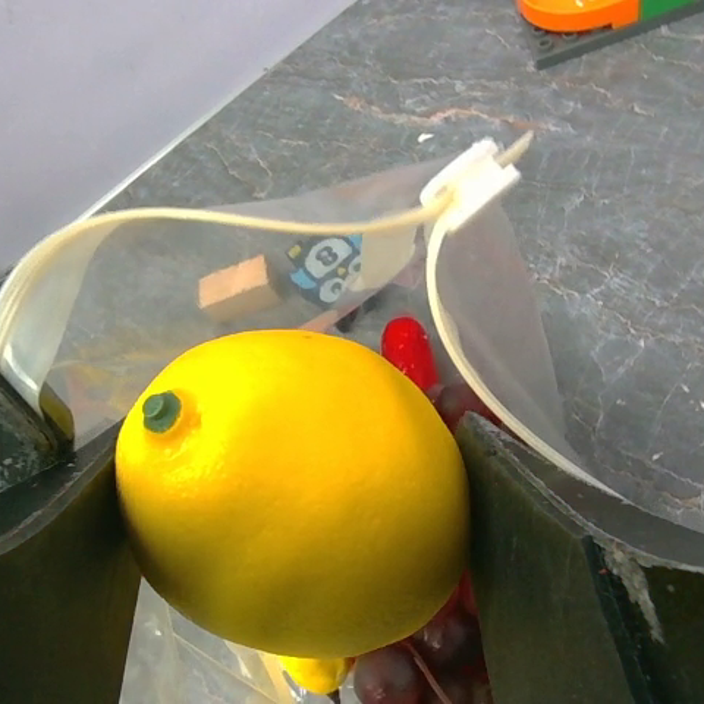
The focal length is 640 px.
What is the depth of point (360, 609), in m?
0.10
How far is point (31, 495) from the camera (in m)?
0.09
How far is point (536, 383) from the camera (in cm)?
31.6
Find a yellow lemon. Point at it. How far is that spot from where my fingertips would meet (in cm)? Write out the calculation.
Where the fingertips would meet: pixel (305, 425), depth ≈ 15.0 cm
Yellow lemon: pixel (291, 475), depth ≈ 9.7 cm
Forward = object depth - fingertip depth = 9.7 - 15.0 = -5.3 cm
Right of the fingertips ≈ -0.2 cm
Down from the fingertips ≈ 0.2 cm
Distance = sqrt(forward^2 + right^2 + down^2) = sqrt((-5.3)^2 + (-0.2)^2 + 0.2^2) = 5.3 cm
